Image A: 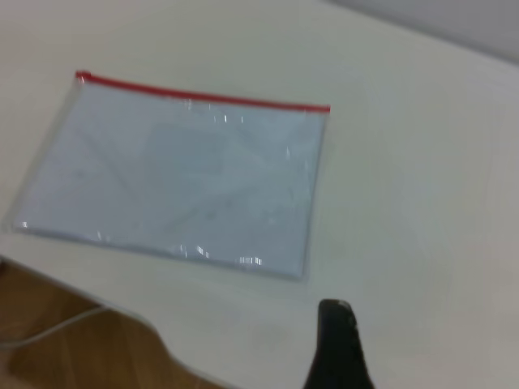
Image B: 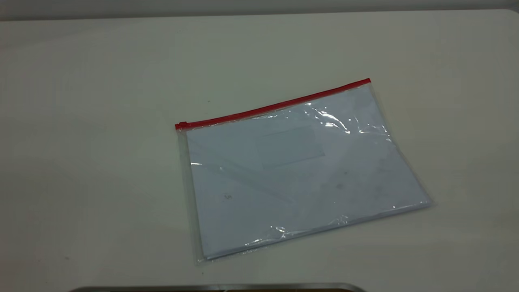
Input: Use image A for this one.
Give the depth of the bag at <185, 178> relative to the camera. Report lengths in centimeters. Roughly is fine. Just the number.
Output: 56
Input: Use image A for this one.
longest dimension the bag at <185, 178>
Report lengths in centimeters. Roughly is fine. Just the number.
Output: 31
